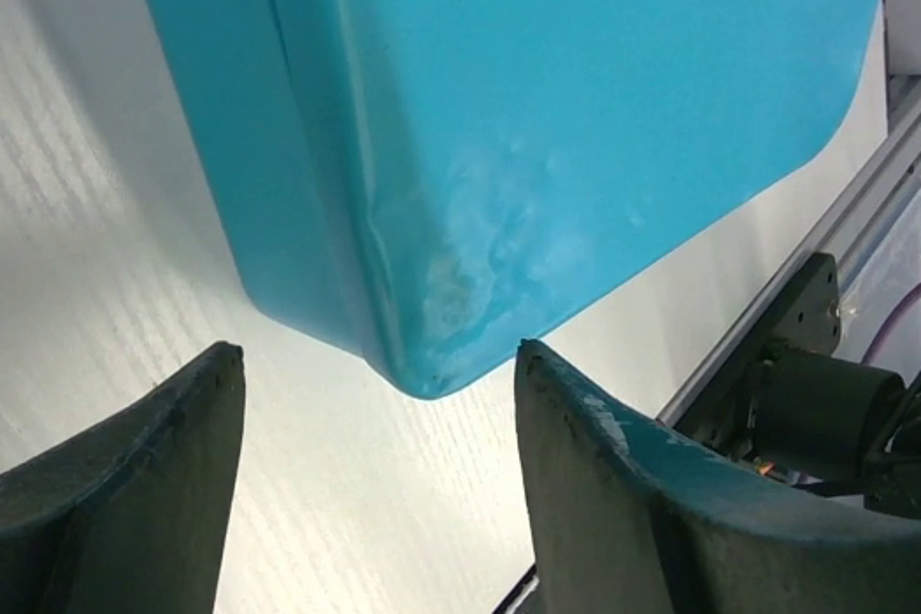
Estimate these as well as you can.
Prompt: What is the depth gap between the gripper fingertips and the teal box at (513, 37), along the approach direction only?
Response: 4.1 centimeters more.

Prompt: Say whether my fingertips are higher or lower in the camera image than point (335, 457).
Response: In the camera image, the fingertips appear higher than point (335, 457).

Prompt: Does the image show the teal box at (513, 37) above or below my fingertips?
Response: In the image, the teal box at (513, 37) is above the fingertips.

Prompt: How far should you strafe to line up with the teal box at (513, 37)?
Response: That's 2.6 centimeters right.

